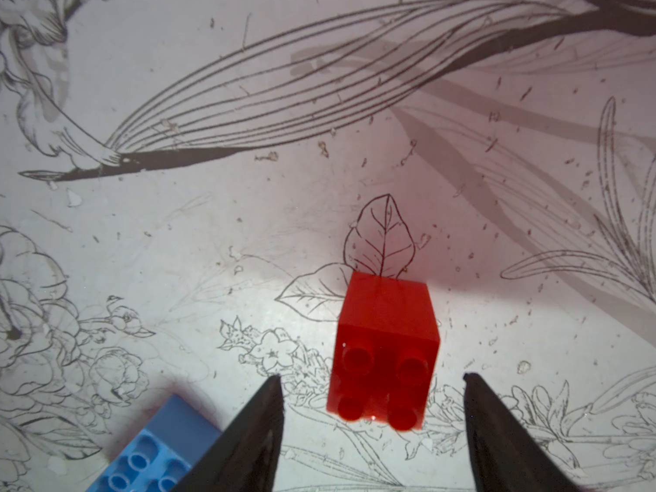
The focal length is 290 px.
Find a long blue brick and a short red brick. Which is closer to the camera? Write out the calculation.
Long blue brick: pixel (152, 454), depth ≈ 12.7 cm
Short red brick: pixel (385, 349), depth ≈ 8.9 cm
Compare the depths: 8.9 < 12.7
Answer: short red brick
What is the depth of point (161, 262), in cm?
12.9
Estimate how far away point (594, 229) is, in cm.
11.6
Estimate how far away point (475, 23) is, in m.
0.10
